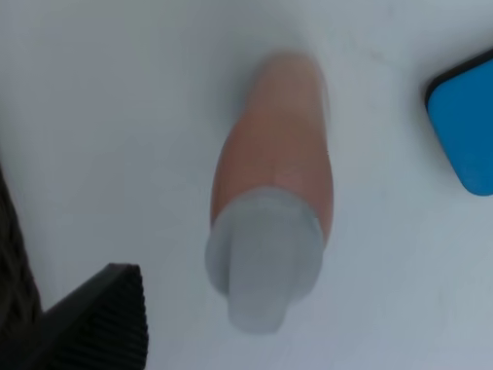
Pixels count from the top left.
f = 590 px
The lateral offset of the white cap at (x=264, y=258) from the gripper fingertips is 1.5cm left.
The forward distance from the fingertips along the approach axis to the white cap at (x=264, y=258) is 1.1cm.
